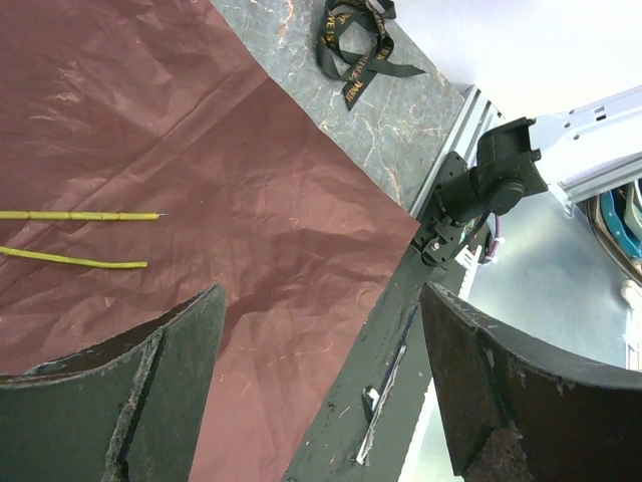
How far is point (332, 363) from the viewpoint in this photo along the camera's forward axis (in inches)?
14.51

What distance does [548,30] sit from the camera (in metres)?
0.616

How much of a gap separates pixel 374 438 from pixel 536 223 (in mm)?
489

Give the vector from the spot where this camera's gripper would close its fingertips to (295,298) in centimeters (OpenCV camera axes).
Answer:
(-2.9, 3.5, 22.9)

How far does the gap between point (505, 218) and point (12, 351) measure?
0.631 m

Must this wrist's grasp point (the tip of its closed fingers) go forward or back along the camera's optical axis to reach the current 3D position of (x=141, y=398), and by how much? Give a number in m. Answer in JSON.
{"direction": "back", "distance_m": 0.067}

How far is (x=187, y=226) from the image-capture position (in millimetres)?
354

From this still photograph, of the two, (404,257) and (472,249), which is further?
(472,249)

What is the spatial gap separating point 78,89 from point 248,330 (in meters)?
0.257

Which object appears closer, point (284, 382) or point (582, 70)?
point (284, 382)

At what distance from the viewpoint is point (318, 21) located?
550 millimetres

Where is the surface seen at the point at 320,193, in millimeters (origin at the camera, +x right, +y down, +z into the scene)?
(-7, -53, 423)

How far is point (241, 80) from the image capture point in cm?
40.6

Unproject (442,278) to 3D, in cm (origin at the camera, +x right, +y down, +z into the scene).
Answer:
(15.0, 4.7, 50.8)

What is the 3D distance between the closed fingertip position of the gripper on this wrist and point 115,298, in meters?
0.226

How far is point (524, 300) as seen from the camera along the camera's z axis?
1.924 ft

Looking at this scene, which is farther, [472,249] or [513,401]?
[472,249]

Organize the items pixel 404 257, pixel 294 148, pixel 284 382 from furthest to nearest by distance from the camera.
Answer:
pixel 404 257 > pixel 294 148 > pixel 284 382

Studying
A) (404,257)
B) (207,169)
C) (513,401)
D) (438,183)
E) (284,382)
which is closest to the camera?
(513,401)

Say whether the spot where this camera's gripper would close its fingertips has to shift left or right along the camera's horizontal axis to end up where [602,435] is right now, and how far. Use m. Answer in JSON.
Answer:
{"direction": "right", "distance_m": 0.040}

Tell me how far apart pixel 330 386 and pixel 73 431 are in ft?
1.053

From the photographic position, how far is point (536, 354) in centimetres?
8.2

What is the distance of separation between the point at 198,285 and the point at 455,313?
10.85 inches

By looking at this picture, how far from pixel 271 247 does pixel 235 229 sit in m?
0.039

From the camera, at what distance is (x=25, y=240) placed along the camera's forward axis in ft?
0.930

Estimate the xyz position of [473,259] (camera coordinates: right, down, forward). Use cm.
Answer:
(20.9, 2.4, 55.6)

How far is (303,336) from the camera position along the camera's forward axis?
1.203ft
